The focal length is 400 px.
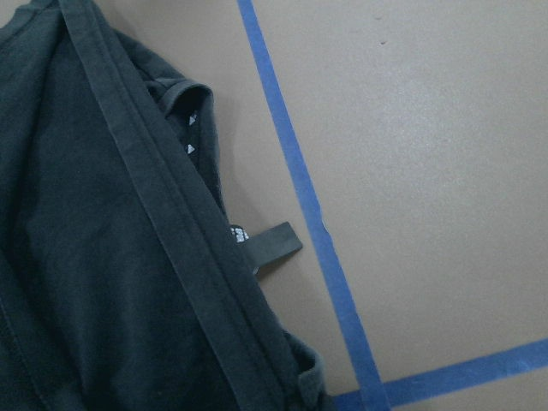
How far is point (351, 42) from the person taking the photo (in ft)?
0.826

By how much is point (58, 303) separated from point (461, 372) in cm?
19.3

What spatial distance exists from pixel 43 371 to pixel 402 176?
19.9cm

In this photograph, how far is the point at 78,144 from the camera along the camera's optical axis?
0.817ft

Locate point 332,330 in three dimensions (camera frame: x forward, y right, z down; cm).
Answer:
(18.2, 2.6, 5.8)

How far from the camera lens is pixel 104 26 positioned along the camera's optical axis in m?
0.287

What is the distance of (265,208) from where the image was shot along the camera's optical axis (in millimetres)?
217

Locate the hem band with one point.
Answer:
(162, 232)

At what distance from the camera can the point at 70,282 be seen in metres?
0.205

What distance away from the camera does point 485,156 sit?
0.201m

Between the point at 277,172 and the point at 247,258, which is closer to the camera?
the point at 247,258

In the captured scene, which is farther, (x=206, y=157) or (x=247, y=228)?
(x=206, y=157)

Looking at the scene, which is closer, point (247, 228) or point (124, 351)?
point (124, 351)

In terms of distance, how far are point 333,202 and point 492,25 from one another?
14.5 cm

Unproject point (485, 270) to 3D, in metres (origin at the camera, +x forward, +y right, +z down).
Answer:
(0.179, 0.095, 0.030)

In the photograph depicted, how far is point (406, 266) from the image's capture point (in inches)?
7.37

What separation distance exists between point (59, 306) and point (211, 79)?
16.5cm

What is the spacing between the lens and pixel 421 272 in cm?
18.5
